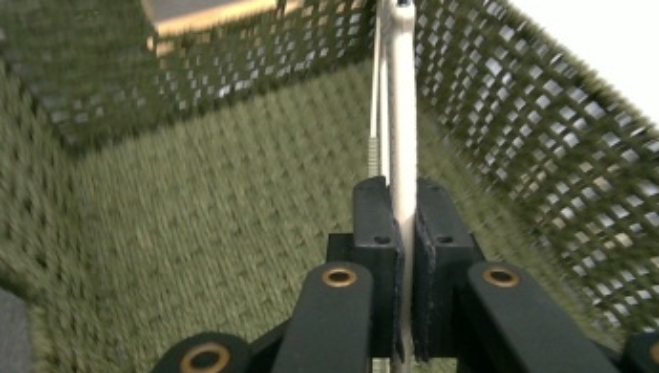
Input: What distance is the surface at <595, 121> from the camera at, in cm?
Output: 18.8cm.
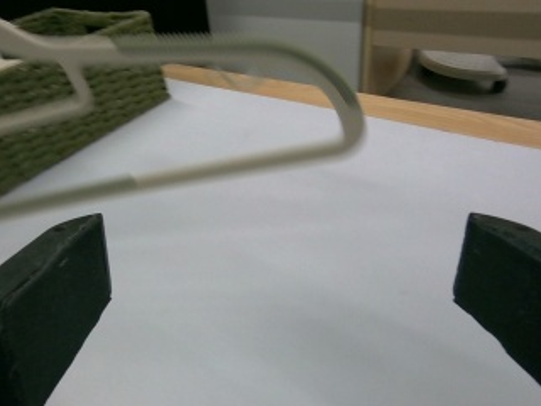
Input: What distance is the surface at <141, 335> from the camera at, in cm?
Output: 24.9cm.
